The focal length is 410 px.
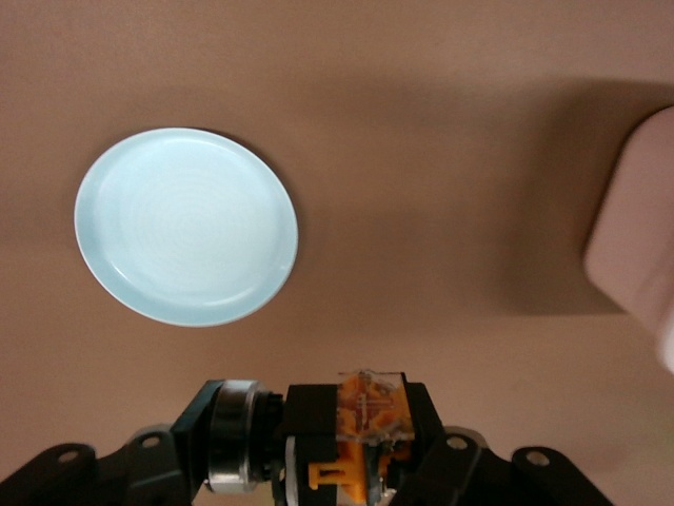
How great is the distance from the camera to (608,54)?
359mm

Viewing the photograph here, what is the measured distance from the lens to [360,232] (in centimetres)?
39.7

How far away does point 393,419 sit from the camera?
0.12 m

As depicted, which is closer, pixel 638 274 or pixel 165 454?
pixel 165 454

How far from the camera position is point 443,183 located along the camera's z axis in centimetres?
38.8

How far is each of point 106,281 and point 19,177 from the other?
0.351 ft

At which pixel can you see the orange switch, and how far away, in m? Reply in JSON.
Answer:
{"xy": [365, 422], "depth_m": 0.122}

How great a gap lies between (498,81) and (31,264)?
444mm

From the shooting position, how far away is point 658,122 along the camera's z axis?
14.47 inches

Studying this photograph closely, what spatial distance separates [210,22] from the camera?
30.4 centimetres

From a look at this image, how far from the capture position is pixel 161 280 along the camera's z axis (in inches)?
15.07

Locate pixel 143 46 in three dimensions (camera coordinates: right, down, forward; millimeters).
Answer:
(-148, -158, 304)

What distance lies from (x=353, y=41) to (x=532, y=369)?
0.43 meters

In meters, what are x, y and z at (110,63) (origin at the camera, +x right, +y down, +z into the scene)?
(-0.174, -0.146, 0.305)

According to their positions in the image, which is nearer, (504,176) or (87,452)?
(87,452)

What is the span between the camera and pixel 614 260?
0.40 m

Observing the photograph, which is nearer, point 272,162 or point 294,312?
point 272,162

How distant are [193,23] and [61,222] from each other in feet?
0.66
